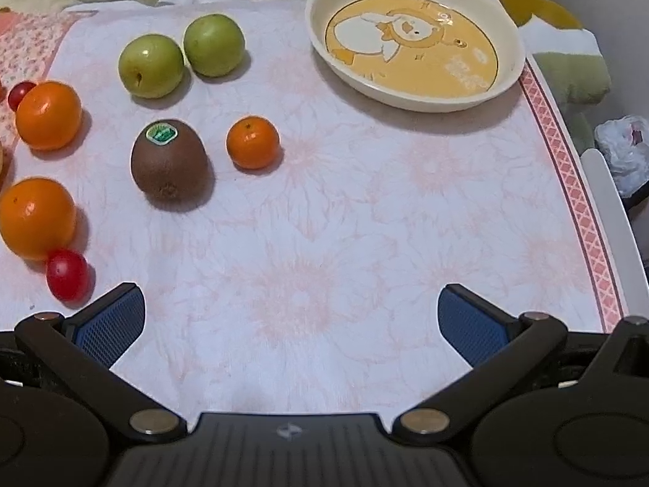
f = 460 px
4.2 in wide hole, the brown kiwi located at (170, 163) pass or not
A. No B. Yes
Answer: B
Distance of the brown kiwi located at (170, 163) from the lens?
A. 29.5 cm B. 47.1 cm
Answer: A
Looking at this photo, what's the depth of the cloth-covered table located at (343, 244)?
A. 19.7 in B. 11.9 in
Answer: B
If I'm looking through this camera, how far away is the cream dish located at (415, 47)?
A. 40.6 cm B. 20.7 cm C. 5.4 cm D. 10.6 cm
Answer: A
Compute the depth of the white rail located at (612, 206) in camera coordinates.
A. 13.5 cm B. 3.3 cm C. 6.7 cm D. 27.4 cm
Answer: D
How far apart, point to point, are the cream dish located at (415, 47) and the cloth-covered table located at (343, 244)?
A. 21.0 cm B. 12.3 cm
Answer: A
